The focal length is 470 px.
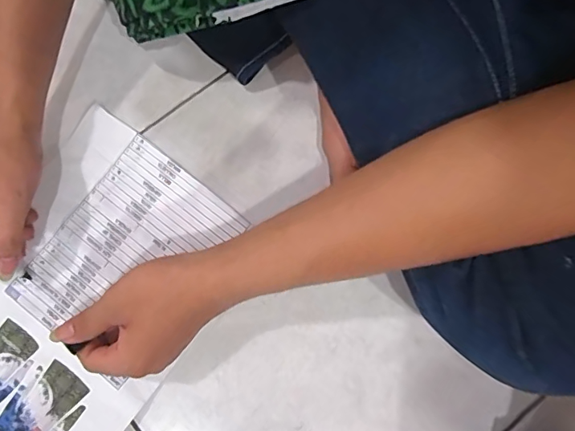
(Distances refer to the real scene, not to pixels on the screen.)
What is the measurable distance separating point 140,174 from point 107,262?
0.276 ft

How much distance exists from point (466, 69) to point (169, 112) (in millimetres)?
249

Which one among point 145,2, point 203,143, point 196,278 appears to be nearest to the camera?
point 196,278

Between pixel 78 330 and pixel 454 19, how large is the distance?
335 mm

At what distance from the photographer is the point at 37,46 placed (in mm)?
338

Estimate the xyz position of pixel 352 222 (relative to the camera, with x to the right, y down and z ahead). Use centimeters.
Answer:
(3.5, 0.4, 28.2)

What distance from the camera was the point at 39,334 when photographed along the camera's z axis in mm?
367

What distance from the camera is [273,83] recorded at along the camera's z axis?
46.2 centimetres

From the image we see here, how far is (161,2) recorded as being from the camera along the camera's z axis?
35.2 cm

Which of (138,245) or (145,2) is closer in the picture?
(145,2)

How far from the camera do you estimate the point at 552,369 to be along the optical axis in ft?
0.974

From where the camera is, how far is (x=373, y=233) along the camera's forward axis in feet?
0.921

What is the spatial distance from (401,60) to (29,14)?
269 millimetres

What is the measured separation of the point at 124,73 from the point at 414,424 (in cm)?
40.7

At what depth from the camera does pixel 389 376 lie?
1.375ft

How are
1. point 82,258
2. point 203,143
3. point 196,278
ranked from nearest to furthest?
point 196,278 → point 82,258 → point 203,143

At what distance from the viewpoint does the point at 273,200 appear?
1.437 feet

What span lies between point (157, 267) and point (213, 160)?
15.1 centimetres

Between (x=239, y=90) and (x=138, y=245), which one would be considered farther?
(x=239, y=90)

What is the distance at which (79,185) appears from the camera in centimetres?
40.1

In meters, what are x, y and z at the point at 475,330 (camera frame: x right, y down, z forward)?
(0.112, 0.071, 0.315)

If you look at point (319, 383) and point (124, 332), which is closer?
point (124, 332)

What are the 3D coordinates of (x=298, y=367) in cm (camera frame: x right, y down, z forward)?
(0.7, 13.1, 40.9)
